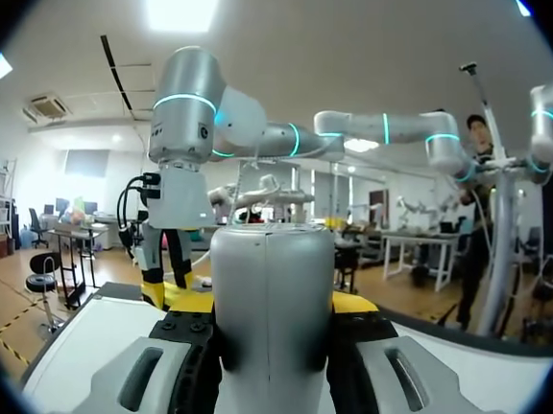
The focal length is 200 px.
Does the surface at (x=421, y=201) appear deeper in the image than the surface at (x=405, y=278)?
yes

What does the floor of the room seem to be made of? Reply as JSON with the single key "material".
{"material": "wood or wood-look flooring"}

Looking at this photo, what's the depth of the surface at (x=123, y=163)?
~3.58 m

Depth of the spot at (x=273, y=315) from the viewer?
~0.07 m

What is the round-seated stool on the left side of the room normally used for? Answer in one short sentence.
It is normally used for sitting on.

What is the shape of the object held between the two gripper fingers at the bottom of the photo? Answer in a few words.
A cylinder

